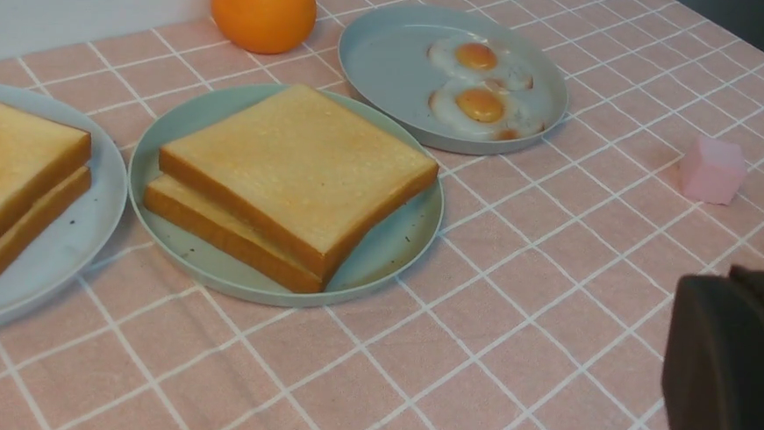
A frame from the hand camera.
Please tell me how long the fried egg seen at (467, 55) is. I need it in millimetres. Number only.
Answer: 101
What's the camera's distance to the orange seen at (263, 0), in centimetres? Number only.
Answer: 62.8
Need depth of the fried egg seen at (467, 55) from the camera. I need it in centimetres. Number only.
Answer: 73.8
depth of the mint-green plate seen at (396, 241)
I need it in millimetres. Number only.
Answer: 542
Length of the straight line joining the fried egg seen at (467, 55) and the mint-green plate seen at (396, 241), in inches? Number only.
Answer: 9.9
